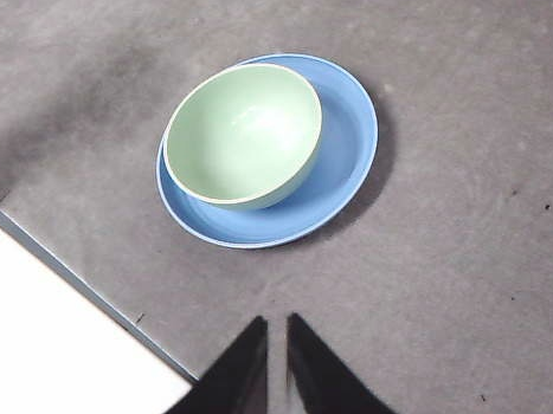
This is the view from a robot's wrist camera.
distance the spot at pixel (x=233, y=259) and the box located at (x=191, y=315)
Box not found

